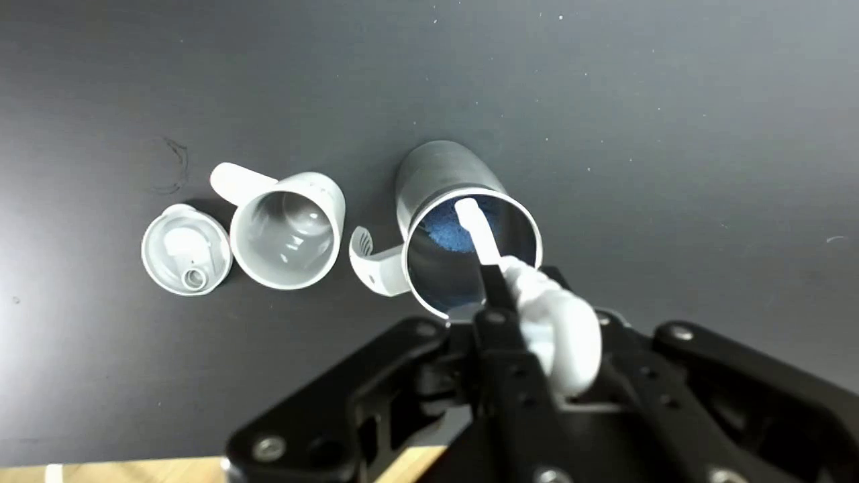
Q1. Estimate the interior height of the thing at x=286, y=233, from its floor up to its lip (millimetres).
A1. Roughly 123 mm.

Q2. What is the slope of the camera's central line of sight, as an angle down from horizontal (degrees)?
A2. Roughly 73°.

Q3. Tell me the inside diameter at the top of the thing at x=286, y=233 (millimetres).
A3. Roughly 77 mm.

